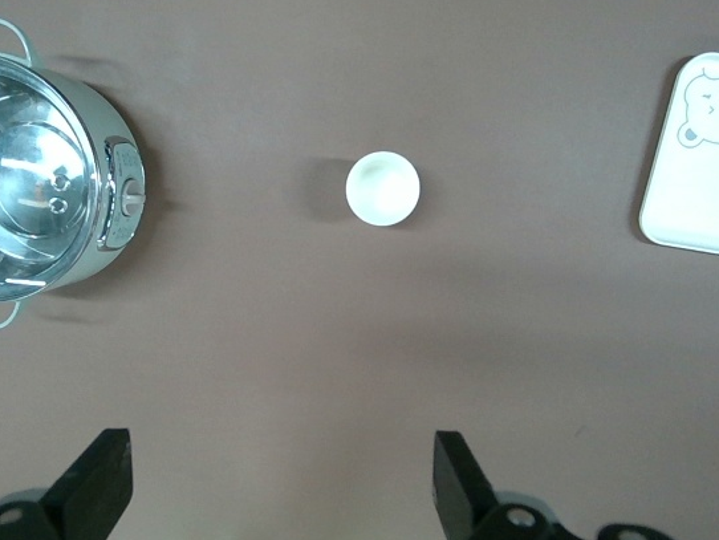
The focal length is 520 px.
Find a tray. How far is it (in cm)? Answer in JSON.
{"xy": [695, 166], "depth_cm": 59.6}
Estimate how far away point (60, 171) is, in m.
0.547
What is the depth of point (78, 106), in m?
0.501
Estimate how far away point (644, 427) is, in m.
0.655
